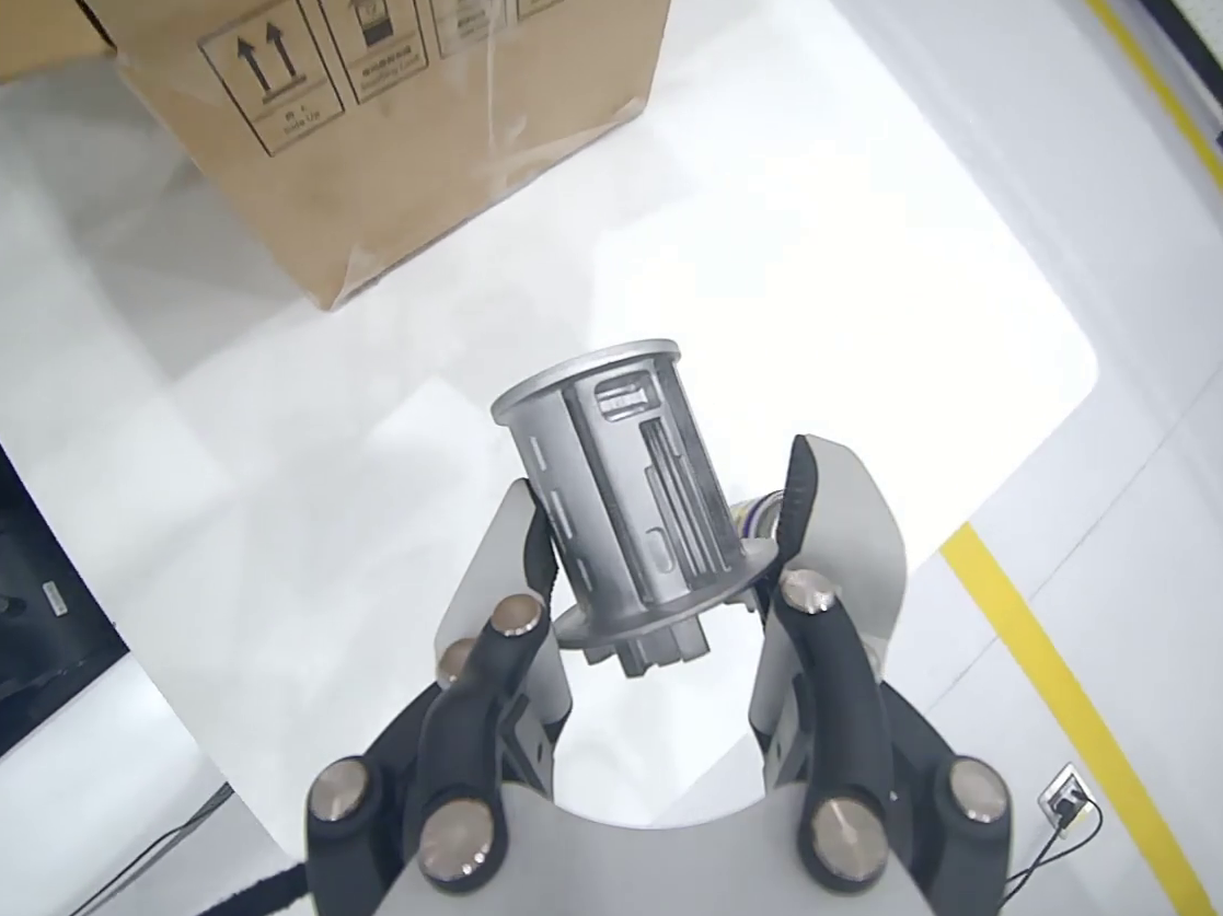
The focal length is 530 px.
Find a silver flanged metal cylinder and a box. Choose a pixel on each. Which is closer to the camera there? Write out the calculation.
Silver flanged metal cylinder: at (604, 432), depth ≈ 10.5 cm
Box: at (371, 59), depth ≈ 18.5 cm
Depths: 10.5 < 18.5
Closer: silver flanged metal cylinder
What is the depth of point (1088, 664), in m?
1.100
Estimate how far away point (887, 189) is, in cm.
37.3
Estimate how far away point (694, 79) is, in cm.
35.1
